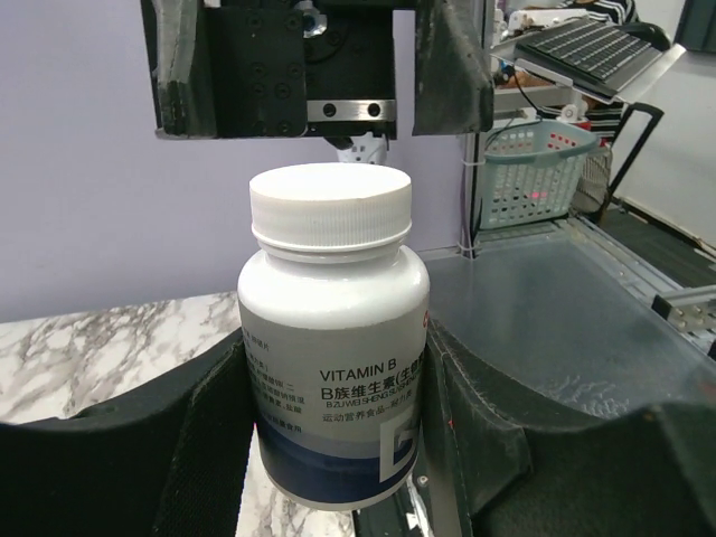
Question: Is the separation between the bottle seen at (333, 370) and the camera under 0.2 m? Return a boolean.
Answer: true

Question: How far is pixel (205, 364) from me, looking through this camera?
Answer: ~0.101 m

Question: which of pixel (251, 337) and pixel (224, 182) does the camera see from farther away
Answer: pixel (224, 182)

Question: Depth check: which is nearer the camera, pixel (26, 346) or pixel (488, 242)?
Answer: pixel (26, 346)

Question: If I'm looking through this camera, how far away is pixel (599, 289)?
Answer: ~0.735 m

